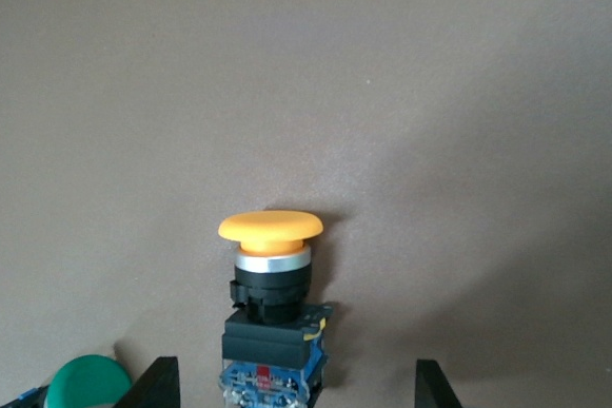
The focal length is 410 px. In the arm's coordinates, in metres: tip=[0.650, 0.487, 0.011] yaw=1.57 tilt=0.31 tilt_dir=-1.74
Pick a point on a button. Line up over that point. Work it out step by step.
Button: at (271, 302)
Going straight down, the gripper lands at: (301, 368)
Offset right in the picture ~ -0.006 m
Offset up in the picture ~ 0.031 m
Picture right, in the arm's axes = (cos(yaw), sin(yaw)) = (cos(1.57), sin(1.57)) = (0.001, 1.000)
Picture up, in the arm's axes = (-sin(yaw), cos(yaw)) = (-1.000, 0.001)
Move = offset right * picture right + offset up * picture up = -0.006 * (0.001, 1.000) + 0.031 * (-1.000, 0.001) = (-0.031, -0.006) m
Goal = tip + move = (0.650, 0.487) + (-0.031, -0.006) = (0.619, 0.481) m
Length of the move = sqrt((-0.031)**2 + (-0.006)**2) = 0.032 m
Lined up already (within 0.02 m)? 0.032 >= 0.02, so no
